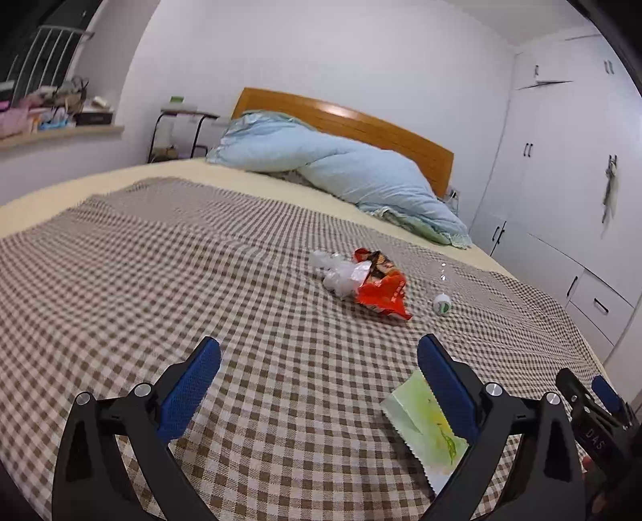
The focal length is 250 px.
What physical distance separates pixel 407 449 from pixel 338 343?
122mm

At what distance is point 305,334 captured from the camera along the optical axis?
233mm

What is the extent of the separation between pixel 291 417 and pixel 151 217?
397 mm

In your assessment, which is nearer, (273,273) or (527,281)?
(273,273)

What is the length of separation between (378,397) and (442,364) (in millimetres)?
122

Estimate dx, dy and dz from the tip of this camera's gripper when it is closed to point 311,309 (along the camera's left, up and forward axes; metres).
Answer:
(0.006, -0.010, 0.140)

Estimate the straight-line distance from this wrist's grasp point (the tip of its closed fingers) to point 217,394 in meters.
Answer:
0.082

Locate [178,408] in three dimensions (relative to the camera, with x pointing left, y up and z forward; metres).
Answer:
(0.048, -0.048, 0.066)

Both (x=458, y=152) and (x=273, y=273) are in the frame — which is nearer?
(x=273, y=273)

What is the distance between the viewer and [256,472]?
0.100 metres

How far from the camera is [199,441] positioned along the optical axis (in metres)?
0.099

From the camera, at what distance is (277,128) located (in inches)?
49.52

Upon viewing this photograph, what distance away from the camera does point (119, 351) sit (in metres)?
0.127

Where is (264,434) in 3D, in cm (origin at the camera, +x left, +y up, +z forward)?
(3.3, -10.3, 12.6)

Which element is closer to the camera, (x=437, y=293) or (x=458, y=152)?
(x=437, y=293)

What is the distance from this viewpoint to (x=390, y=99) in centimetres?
148.3

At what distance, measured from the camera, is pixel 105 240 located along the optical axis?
0.808 ft

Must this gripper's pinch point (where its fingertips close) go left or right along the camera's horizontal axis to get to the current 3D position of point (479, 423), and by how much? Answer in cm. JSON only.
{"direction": "right", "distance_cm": 5.1}

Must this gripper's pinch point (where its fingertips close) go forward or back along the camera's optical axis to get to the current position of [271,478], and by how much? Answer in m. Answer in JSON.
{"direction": "back", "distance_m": 0.031}

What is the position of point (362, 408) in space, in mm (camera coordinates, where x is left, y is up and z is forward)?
(-35, -109, 170)

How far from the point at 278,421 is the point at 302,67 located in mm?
2036

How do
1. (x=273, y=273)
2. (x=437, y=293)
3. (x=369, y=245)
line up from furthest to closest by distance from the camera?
(x=369, y=245) > (x=437, y=293) > (x=273, y=273)

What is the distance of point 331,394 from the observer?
6.91 inches

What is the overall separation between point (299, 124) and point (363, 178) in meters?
0.693

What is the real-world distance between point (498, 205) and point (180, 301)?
2107mm

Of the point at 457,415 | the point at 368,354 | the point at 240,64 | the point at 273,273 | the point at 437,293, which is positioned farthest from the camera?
the point at 240,64

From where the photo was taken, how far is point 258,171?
45.77 inches
